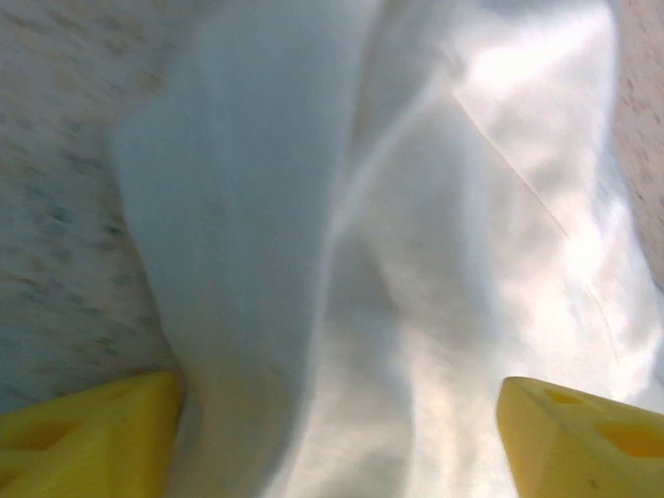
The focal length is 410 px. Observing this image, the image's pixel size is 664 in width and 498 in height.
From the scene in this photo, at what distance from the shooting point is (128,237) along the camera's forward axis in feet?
0.277

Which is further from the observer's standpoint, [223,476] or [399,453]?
[399,453]

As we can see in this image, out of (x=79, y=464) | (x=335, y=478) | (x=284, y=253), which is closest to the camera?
(x=79, y=464)

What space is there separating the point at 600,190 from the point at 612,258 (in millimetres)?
29

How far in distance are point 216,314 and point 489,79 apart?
0.098 m

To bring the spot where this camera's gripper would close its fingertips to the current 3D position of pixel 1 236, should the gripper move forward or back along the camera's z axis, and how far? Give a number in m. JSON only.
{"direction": "back", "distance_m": 0.019}

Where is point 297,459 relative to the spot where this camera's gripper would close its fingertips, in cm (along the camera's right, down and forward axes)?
(-1.0, 1.8, 0.7)

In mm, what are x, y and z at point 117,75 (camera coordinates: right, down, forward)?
(-42, -34, 79)

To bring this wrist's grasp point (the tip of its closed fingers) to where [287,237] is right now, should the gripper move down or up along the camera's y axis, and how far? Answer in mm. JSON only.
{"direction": "up", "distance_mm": 37}

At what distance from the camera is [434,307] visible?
0.366 ft

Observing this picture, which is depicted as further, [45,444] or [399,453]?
[399,453]

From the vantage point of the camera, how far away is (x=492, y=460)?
138 mm

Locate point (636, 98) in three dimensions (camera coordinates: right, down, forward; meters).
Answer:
(0.124, -0.061, 0.163)

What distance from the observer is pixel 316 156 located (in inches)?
3.55

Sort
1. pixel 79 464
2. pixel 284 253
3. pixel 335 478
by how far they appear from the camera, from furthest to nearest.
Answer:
pixel 335 478
pixel 284 253
pixel 79 464

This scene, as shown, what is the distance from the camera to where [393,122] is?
0.103 metres

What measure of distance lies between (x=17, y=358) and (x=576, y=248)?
16.4cm

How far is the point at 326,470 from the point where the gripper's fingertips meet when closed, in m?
0.029

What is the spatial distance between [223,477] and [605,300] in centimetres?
15.1

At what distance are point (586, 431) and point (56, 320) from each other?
0.328 feet

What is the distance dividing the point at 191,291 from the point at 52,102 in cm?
4.4

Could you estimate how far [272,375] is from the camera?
9.0 cm

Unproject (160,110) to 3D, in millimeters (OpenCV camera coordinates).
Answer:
(-35, -28, 83)

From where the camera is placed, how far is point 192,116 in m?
0.083

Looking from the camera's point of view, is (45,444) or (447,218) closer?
(45,444)

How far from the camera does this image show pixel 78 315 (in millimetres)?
82

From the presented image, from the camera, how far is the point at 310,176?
90 millimetres
